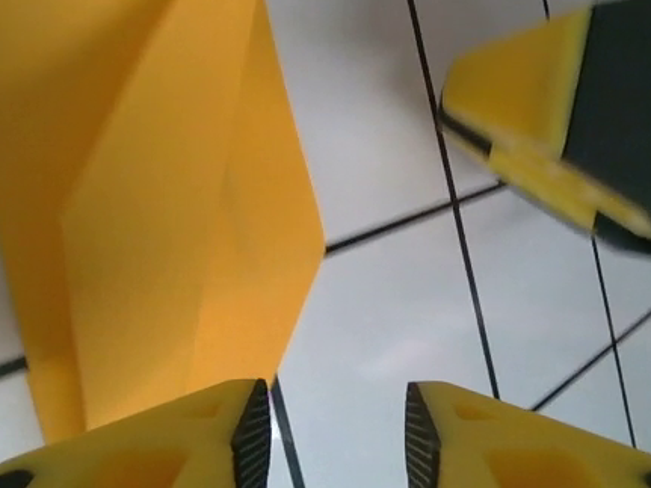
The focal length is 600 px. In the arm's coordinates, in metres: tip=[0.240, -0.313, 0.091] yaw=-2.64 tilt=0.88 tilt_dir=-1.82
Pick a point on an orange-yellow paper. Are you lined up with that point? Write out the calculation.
Orange-yellow paper: at (148, 189)
Spot straight below the gripper: (135, 351)
Error right in the image: about -0.001 m
Error up in the image: about 0.043 m
Image right, in the arm's axes = (cos(yaw), sin(yaw)) = (cos(-2.64), sin(-2.64)) = (-0.877, -0.481)
Image up, in the arm's axes = (-sin(yaw), cos(yaw)) = (0.481, -0.877)
Move = error right * image right + error up * image up = -0.001 * (-0.877, -0.481) + 0.043 * (0.481, -0.877) = (0.022, -0.037) m
Goal = tip + move = (0.240, -0.313) + (0.022, -0.037) = (0.262, -0.350) m
Length of the move = sqrt(0.022^2 + (-0.037)^2) = 0.043 m
Lined up (within 0.02 m)? 0.043 >= 0.02, so no
